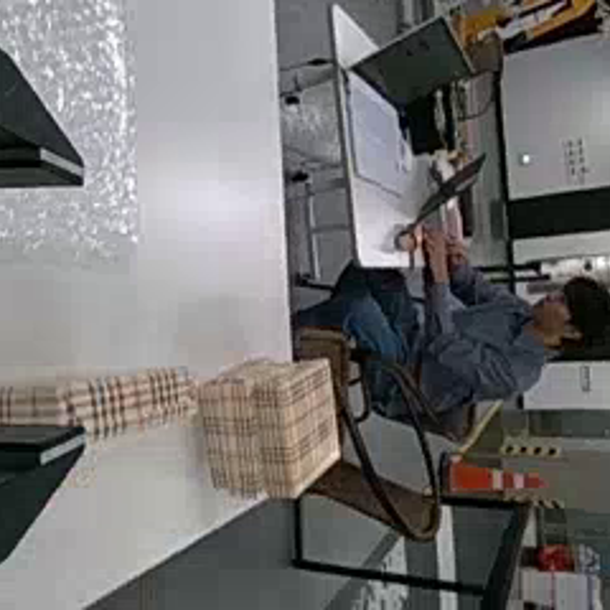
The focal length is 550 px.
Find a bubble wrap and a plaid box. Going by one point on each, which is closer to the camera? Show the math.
Bubble wrap: pixel (64, 39), depth ≈ 35.6 cm
Plaid box: pixel (268, 405), depth ≈ 48.5 cm
Depths: 35.6 < 48.5
Closer to the camera: bubble wrap
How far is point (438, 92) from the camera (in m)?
1.655
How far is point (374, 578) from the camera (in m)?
2.191
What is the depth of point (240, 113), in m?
0.633
